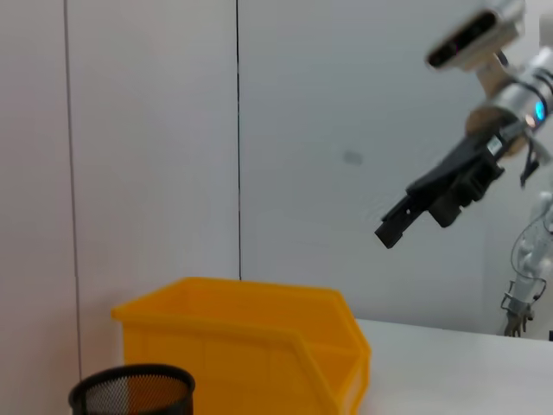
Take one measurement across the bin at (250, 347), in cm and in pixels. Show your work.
Actual size ~ 23.9 cm
Edges: (123, 346), (369, 346)
Size in pixels = 369 - 123 = 246 px
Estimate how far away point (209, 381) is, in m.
0.464
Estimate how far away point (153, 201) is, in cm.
67.8
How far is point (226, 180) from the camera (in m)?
0.877
